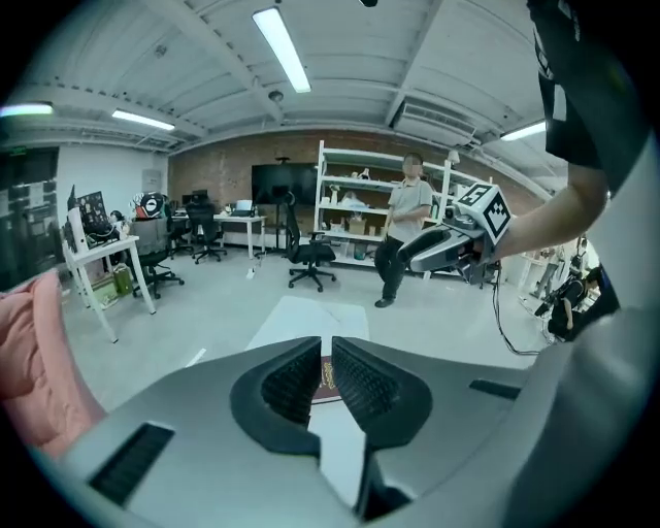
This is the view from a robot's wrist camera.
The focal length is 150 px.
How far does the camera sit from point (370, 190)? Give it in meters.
Around 2.783 meters
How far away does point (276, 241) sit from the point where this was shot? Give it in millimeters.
Around 3114 millimeters
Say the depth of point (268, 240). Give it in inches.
Around 130.6 inches
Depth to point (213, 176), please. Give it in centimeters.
Around 306.3 centimeters
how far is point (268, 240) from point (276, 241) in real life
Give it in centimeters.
Around 33.7 centimeters
